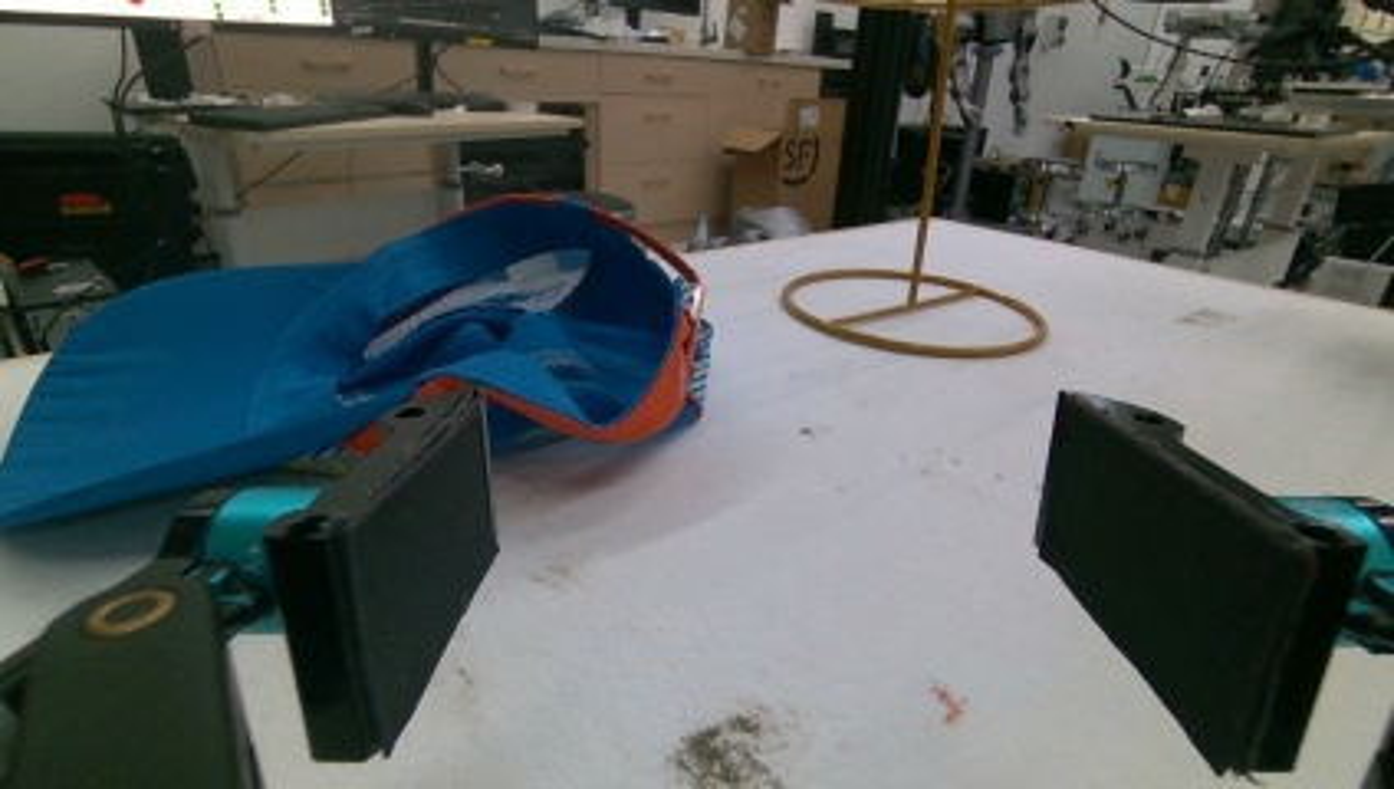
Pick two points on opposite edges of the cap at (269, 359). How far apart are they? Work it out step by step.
Real size ≈ 24.3 cm
Endpoints: (36, 392), (700, 300)
Apparent size = sqrt((700 - 36)^2 + (392 - 300)^2) = 670 px
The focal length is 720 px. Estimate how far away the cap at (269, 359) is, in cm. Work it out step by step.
Distance from the camera = focal length * real size / apparent size = 720 * 24.3 / 670 = 26.1 cm
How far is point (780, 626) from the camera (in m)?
0.19
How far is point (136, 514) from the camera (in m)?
0.22
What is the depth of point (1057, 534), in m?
0.10
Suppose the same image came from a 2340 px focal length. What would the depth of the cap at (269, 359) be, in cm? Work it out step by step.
Distance from the camera = focal length * real size / apparent size = 2340 * 24.3 / 670 = 84.9 cm
